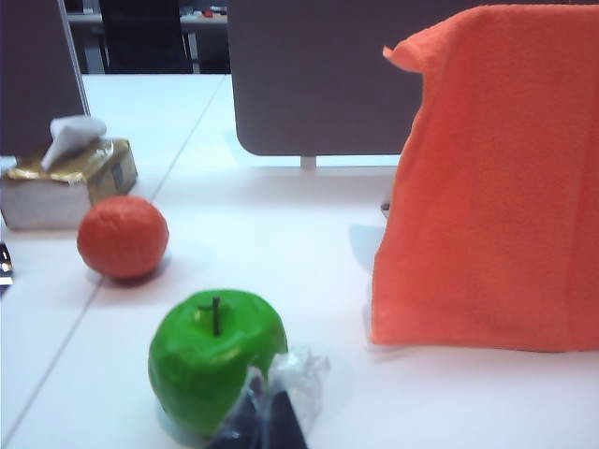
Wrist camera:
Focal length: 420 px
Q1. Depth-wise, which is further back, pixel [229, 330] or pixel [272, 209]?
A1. Pixel [272, 209], I'd say.

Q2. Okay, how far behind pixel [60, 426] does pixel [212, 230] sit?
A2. Roughly 208 mm.

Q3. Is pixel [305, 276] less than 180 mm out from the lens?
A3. nope

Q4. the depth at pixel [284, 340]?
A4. Roughly 250 mm from the viewpoint.

